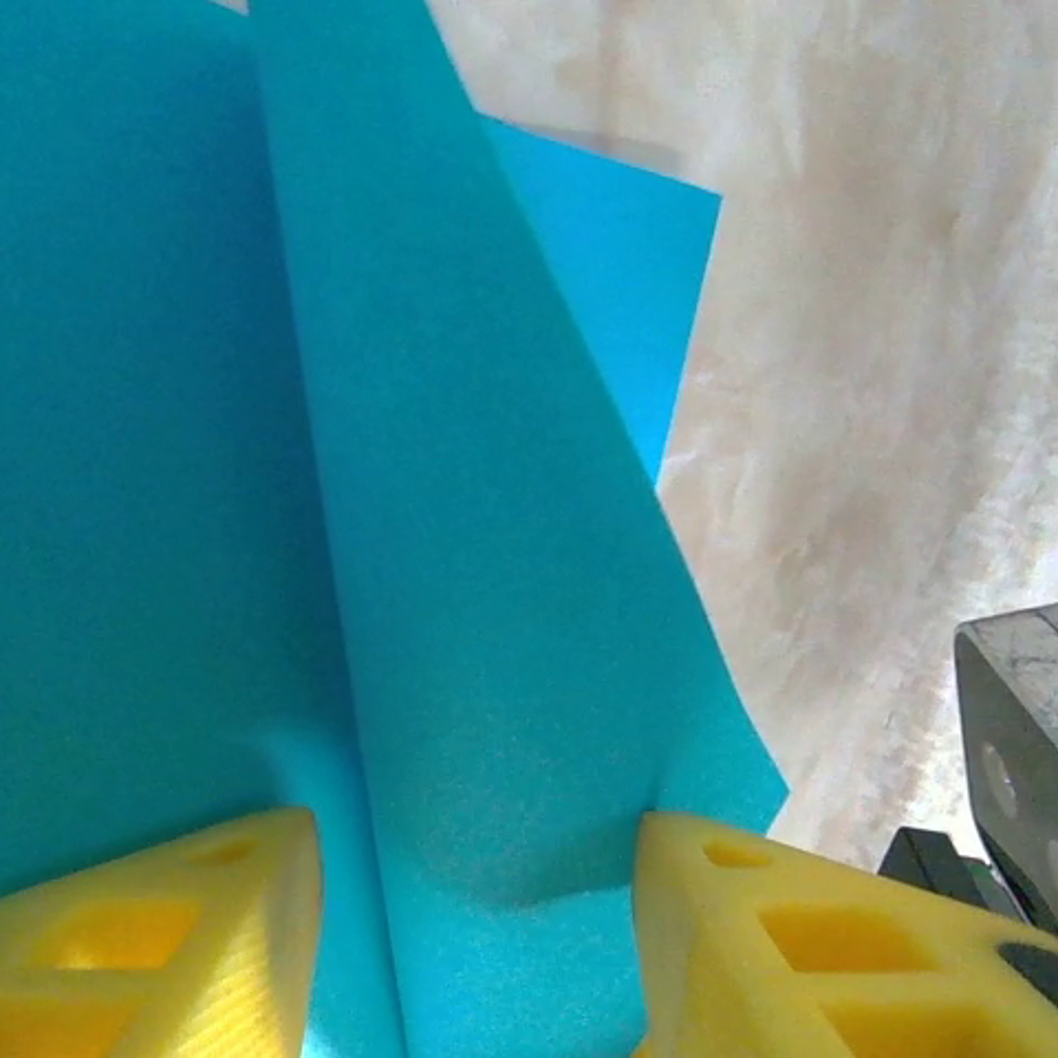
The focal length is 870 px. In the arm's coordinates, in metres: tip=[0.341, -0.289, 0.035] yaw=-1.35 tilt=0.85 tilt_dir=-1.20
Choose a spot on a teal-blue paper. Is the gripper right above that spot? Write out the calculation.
Teal-blue paper: pixel (545, 693)
Going straight down, the gripper lands at: (461, 842)
Gap right in the image ≈ 0.007 m
Gap up in the image ≈ 0.017 m
Image right, in the arm's axes = (cos(yaw), sin(yaw)) = (cos(-1.35), sin(-1.35)) = (0.219, -0.976)
Image up, in the arm's axes = (-sin(yaw), cos(yaw)) = (0.976, 0.219)
Move = gap right × image right + gap up × image up = 0.007 × (0.219, -0.976) + 0.017 × (0.976, 0.219) = (0.018, -0.003) m
Target = tip + move = (0.341, -0.289) + (0.018, -0.003) = (0.359, -0.292) m
Length of the move = √(0.018² + (-0.003)²) = 0.018 m
Lined up (within 0.02 m)? 0.018 < 0.02, so yes
